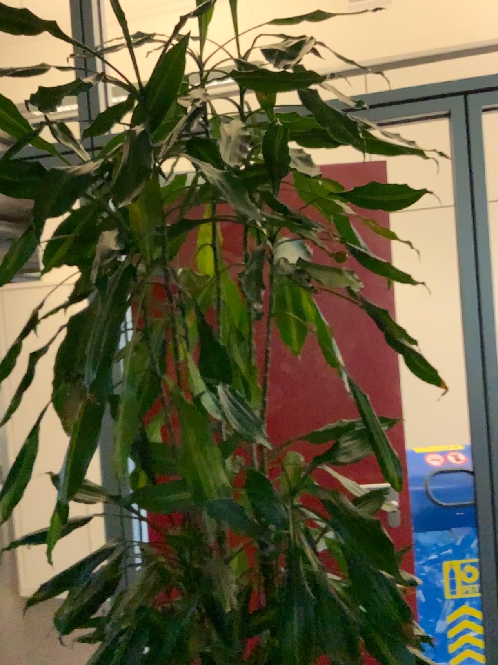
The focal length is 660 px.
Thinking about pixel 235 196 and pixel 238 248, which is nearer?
pixel 235 196

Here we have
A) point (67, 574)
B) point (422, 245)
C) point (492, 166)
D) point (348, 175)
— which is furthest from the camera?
point (422, 245)

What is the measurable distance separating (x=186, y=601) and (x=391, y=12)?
3633 mm

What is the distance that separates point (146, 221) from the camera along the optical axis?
1.04 meters

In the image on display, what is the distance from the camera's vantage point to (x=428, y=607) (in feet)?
7.29

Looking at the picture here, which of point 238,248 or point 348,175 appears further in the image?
point 348,175

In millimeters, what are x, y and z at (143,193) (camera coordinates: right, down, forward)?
(-165, -217, 1024)

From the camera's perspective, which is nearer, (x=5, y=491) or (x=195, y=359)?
(x=5, y=491)

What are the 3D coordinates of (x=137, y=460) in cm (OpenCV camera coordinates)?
(-23, 27, 138)

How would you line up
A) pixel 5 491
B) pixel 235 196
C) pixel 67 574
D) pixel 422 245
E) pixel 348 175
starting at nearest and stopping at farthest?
pixel 235 196
pixel 5 491
pixel 67 574
pixel 348 175
pixel 422 245

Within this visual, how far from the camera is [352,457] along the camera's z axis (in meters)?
1.22

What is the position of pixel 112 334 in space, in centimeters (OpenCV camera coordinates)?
(-19, 0, 91)

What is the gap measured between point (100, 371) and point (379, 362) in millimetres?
1465

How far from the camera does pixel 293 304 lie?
4.66 ft

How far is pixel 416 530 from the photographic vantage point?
222cm

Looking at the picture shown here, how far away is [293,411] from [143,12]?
2889 millimetres

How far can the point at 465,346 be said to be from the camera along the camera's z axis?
1736mm

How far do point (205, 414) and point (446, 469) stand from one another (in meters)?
1.42

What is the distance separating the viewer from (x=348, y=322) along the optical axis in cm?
218

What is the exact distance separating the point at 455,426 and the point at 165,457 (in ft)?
9.61

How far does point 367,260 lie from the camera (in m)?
1.13

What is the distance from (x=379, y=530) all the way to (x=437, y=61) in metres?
3.46

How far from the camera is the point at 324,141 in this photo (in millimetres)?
1056
